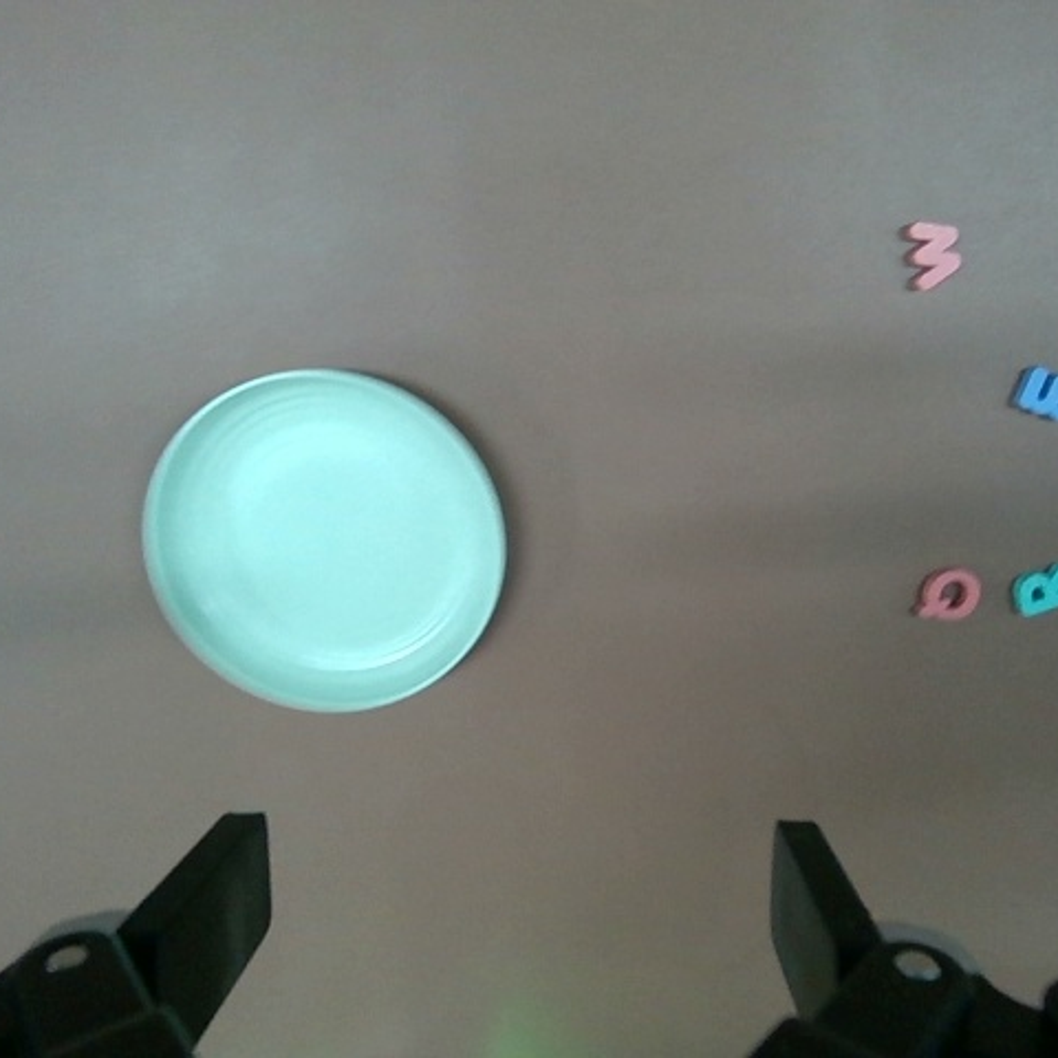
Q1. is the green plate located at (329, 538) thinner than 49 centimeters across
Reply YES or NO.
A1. YES

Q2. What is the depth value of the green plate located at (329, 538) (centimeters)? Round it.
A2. Somewhere near 50 centimeters.

